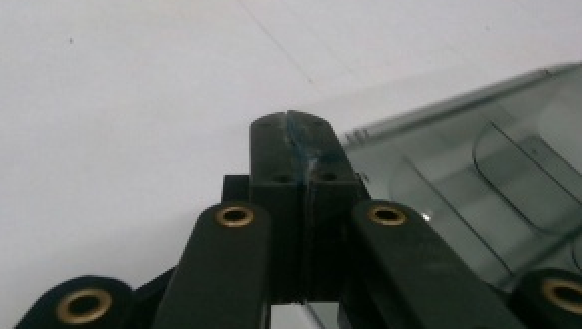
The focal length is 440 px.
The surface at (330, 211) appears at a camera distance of 3.4 in.
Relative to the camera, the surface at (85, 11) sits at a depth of 9.6 in.
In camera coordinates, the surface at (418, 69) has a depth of 11.2 in.
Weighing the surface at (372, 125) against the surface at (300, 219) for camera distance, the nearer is the surface at (300, 219).
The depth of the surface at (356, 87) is 10.1 in.
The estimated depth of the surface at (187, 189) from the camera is 7.1 in.
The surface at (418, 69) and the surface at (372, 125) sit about 2.8 in from each other.
